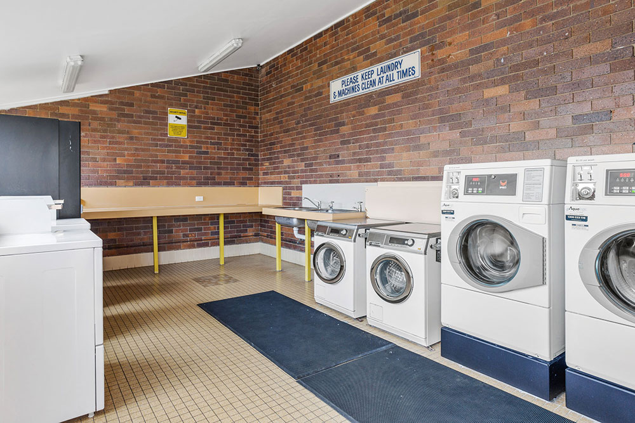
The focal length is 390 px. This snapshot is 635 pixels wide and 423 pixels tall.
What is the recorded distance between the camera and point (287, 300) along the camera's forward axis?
163 inches

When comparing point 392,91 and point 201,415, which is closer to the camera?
point 201,415

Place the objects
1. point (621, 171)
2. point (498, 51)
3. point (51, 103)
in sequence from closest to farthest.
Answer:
point (621, 171) < point (498, 51) < point (51, 103)

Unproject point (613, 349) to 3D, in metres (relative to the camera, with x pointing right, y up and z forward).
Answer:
(1.47, -0.69, 1.92)

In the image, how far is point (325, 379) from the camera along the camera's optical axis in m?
2.46

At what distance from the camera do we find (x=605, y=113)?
2686 millimetres

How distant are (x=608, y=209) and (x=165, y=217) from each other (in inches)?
223

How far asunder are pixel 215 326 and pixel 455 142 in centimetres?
277

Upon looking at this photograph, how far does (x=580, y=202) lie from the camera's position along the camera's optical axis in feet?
6.69

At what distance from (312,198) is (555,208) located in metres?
3.68

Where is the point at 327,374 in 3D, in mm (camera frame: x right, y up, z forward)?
(64, -1066, 2525)

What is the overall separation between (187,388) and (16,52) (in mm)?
2881

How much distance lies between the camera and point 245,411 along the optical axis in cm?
211

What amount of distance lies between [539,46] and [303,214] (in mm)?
2804

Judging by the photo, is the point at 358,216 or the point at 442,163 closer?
the point at 442,163

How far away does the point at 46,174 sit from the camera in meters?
2.92

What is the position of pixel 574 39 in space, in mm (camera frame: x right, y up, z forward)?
(1870, 1258, 2816)

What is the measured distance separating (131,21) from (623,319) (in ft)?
12.5

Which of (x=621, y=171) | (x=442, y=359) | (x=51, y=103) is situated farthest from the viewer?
(x=51, y=103)

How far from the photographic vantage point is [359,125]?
188 inches

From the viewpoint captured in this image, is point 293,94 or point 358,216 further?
point 293,94

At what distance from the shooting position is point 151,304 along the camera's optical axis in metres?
4.04

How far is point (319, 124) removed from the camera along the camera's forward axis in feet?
17.8
